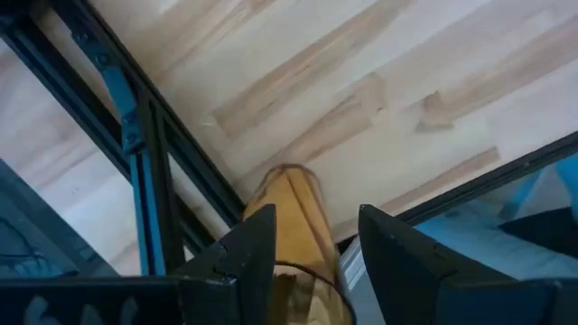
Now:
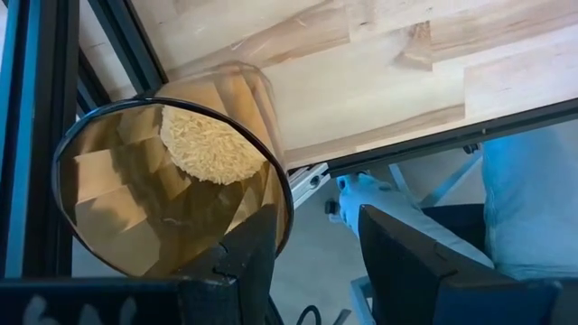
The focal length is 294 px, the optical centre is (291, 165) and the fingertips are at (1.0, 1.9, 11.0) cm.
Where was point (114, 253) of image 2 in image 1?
out of view
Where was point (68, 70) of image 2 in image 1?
[173, 217]
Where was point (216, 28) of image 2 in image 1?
[262, 144]
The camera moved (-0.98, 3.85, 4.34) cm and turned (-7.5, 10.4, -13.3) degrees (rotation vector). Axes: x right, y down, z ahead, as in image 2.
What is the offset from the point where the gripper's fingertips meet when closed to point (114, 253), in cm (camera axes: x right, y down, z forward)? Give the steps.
Match in image 1: out of view, so can't triangulate
Depth ≈ 12.9 cm
Right of the camera = (x - centre x) * depth / focal length = (114 - 291) * 12.9 / 294 = -7.8 cm
Down from the camera = (y - centre y) * depth / focal length = (253 - 165) * 12.9 / 294 = 3.9 cm
Offset = (right, down, depth) - fingertips = (-7.8, 3.9, 12.9) - (1.0, 1.9, 11.0) = (-8.8, 2.0, 1.9) cm
Between the fingers? no
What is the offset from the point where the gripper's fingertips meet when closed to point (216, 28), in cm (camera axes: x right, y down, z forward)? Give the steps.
Match in image 1: (262, 144)
Lens distortion: small
Without the rotation = (262, 144) rotated by (7.5, -10.4, 13.3) degrees = (216, 91)
Parallax in y = 91 - 28 = 63 px
Pixels from centre = 91 - 165 = -74 px
Depth = (focal length * move down - pixels from centre * move ahead) / parallax = (294 * 3.85 - (-74) * 4.34) / 63 = (1131.9 - (-321.16)) / 63 = 1453.06 / 63 = 23.1 cm
Right of the camera ≈ -6.0 cm
Down from the camera ≈ -10.8 cm
Offset = (right, down, depth) - fingertips = (-6.0, -10.8, 23.1) - (1.0, 1.9, 11.0) = (-7.0, -12.7, 12.1) cm
Between the fingers? no
